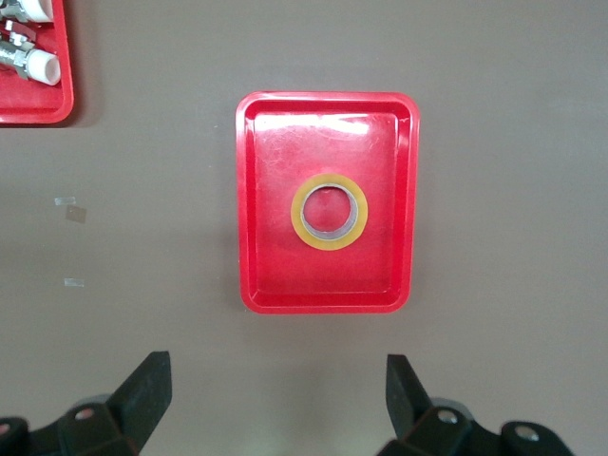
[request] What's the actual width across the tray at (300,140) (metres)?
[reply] ~0.260 metres.
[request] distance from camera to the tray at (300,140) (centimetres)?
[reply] ~55.4 centimetres.
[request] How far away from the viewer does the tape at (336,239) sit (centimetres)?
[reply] ~55.2 centimetres.
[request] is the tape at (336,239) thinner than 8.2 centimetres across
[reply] Nope.
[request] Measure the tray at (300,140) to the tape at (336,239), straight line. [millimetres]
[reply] ~160 millimetres.
